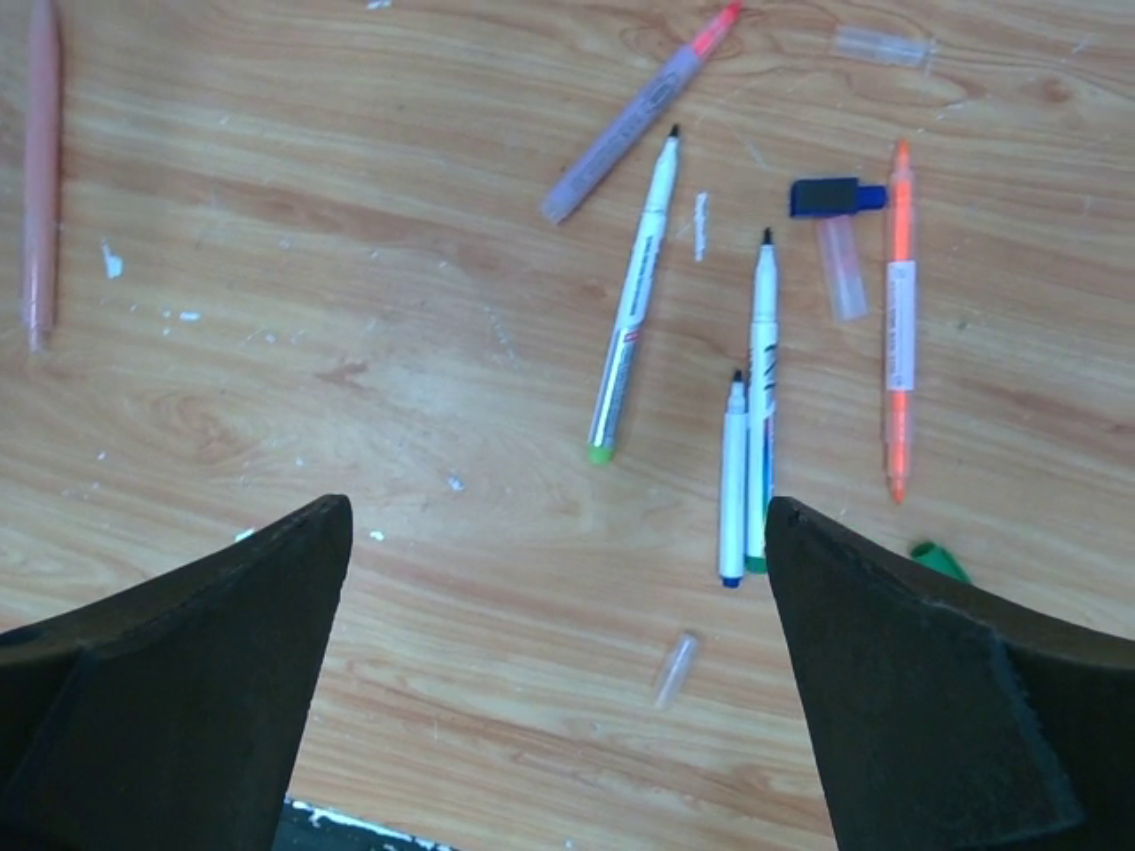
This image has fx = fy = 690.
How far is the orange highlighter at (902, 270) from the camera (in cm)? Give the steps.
True size ≈ 13.8 cm
Edges: (897, 502), (905, 141)
Apparent size = √((905 - 897)² + (502 - 141)²) = 361 px
Depth = focal length × true size / apparent size = 690 × 13.8 / 361 = 26.4 cm
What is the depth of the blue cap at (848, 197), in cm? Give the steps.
True size ≈ 3.6 cm
Edges: (790, 197), (887, 197)
Apparent size = 887 - 790 = 97 px
Depth = focal length × true size / apparent size = 690 × 3.6 / 97 = 25.6 cm
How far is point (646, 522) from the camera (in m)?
0.29
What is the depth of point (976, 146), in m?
0.26
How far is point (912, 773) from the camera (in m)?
0.09
